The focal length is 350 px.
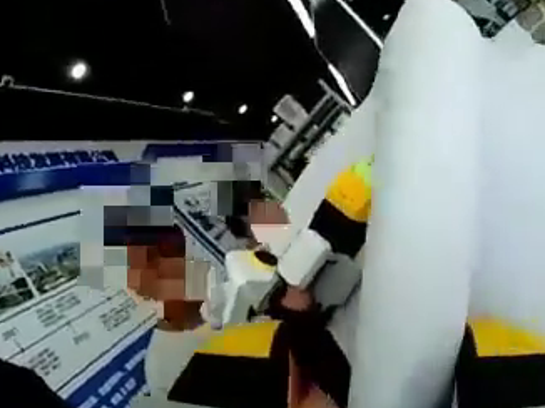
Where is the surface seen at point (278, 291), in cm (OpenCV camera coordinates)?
(0.2, 5.2, 20.8)

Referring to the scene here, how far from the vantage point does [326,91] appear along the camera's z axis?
4.466 metres

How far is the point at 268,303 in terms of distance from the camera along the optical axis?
0.704 feet

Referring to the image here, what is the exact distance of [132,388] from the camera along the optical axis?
1.287m

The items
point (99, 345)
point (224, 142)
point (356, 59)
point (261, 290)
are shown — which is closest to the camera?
point (261, 290)

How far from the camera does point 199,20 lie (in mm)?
859

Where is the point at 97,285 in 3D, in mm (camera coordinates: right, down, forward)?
(-909, 416, 1604)

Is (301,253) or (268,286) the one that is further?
(268,286)

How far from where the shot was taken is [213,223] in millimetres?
2919

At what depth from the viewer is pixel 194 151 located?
3.891 metres

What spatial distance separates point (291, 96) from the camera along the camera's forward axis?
4859 millimetres

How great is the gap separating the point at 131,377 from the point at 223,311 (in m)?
1.402

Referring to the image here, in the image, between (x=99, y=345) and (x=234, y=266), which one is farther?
(x=99, y=345)

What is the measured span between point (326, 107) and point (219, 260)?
2.856m

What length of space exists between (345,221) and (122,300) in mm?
1749

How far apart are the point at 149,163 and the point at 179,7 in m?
2.286

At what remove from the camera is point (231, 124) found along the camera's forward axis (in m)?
4.859

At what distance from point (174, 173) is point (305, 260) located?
3134 mm

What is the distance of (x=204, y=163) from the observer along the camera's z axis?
3804 millimetres

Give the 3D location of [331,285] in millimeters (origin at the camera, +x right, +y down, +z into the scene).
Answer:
(32, 47, 196)

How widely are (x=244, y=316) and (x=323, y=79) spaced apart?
4772 mm

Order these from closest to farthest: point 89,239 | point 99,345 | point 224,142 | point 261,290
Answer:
point 261,290, point 99,345, point 89,239, point 224,142
